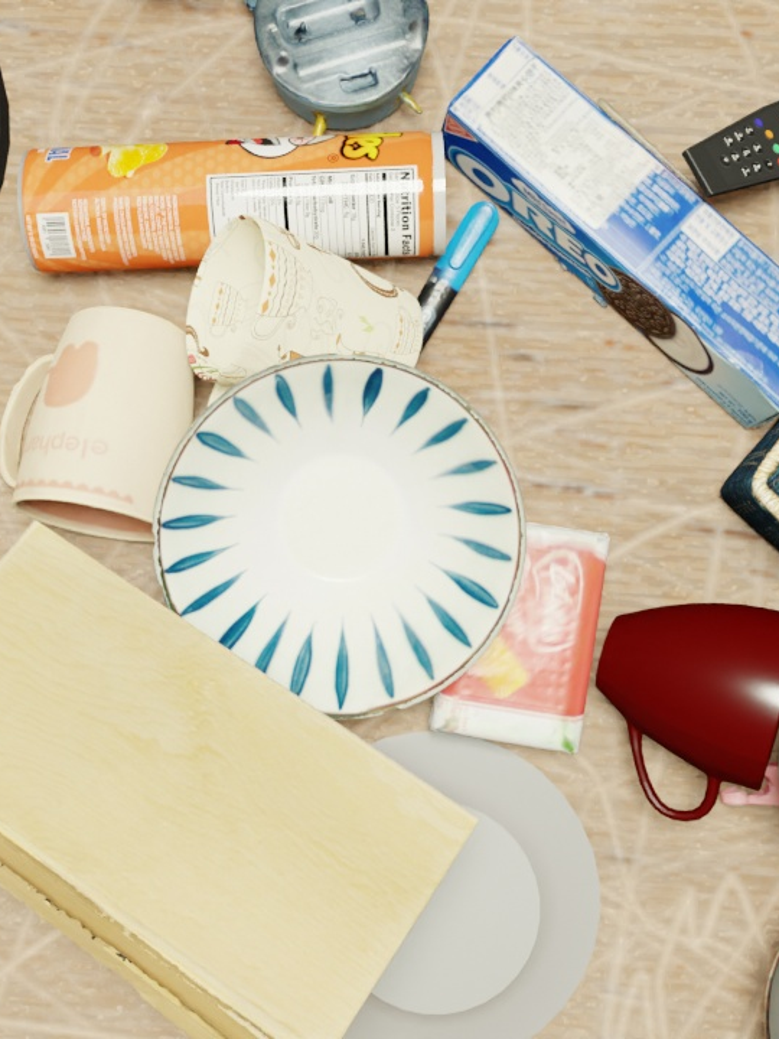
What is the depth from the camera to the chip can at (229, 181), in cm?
67.8
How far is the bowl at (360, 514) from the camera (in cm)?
65.7
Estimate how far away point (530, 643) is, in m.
0.658
